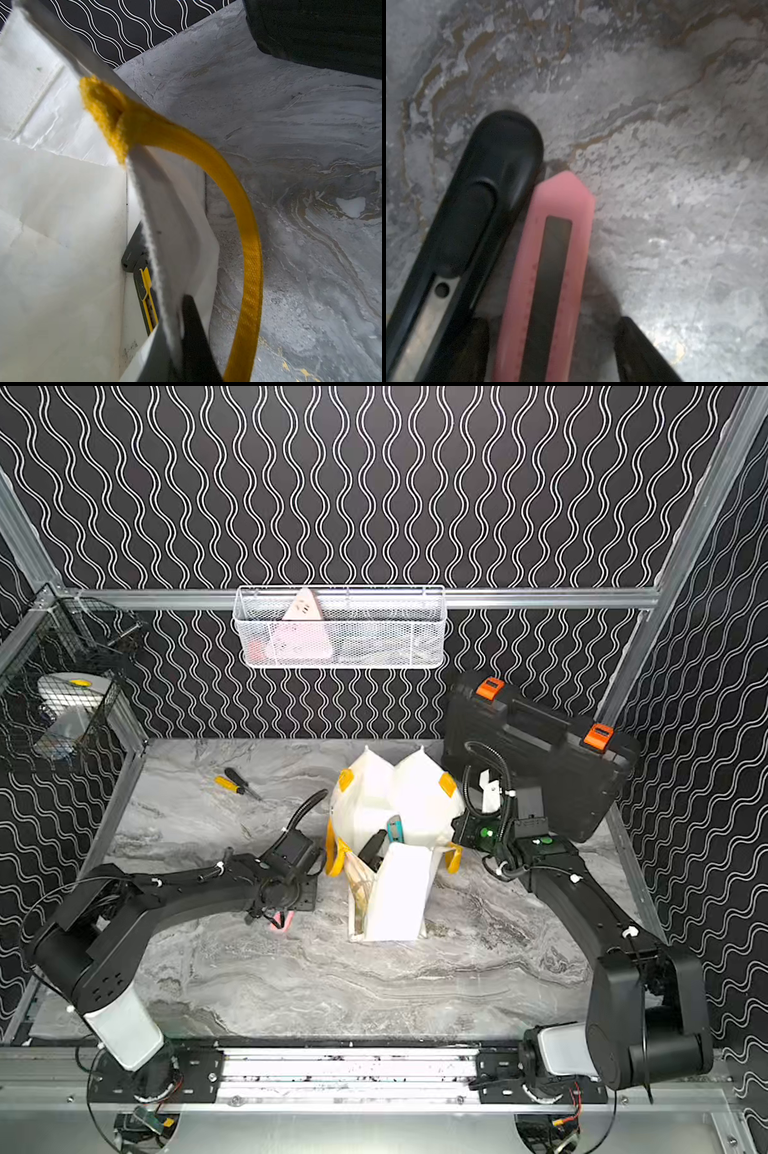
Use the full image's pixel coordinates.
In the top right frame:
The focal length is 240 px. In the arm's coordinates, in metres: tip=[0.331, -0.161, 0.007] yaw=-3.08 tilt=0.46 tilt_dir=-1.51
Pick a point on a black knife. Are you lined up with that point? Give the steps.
Black knife: at (476, 204)
Spot straight below the gripper: (553, 332)
Gap right in the image ≈ -0.027 m
Gap up in the image ≈ 0.050 m
Image right, in the arm's axes = (cos(yaw), sin(yaw)) = (cos(-3.08), sin(-3.08)) = (-0.998, -0.062)
Image up, in the arm's axes = (-sin(yaw), cos(yaw)) = (0.062, -0.998)
Move = gap right · image right + gap up · image up = -0.027 · (-0.998, -0.062) + 0.050 · (0.062, -0.998) = (0.030, -0.048) m
Goal = tip + move = (0.331, -0.161) + (0.030, -0.048) = (0.361, -0.209) m
Distance to move = √(0.030² + (-0.048)²) = 0.057 m
Lined up (within 0.02 m)? 0.057 ≥ 0.02, so no
